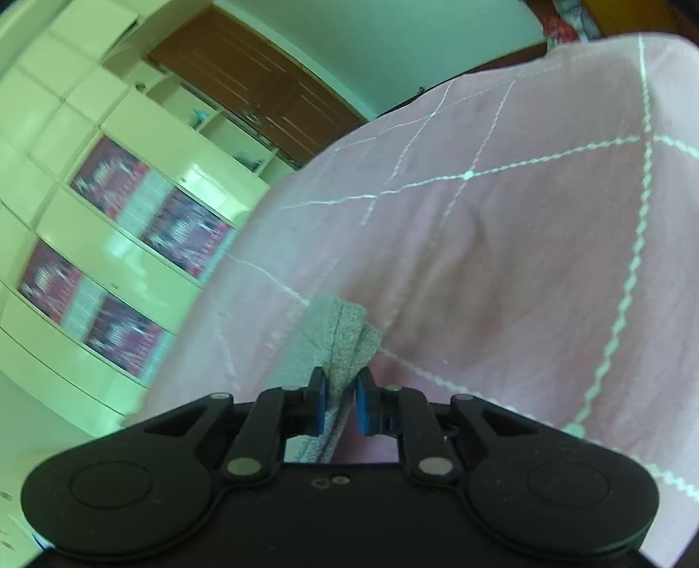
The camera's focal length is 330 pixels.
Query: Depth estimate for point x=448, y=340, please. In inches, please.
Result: Estimated at 6.4 in.
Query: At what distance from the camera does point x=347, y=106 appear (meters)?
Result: Around 2.548 m.
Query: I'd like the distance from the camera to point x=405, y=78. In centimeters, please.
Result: Point x=405, y=78 sits about 200.2 cm away.
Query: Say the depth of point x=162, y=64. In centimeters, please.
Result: I'd say 176.2 cm.
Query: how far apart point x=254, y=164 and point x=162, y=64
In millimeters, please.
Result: 1215 mm
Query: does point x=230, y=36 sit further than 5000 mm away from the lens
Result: No.
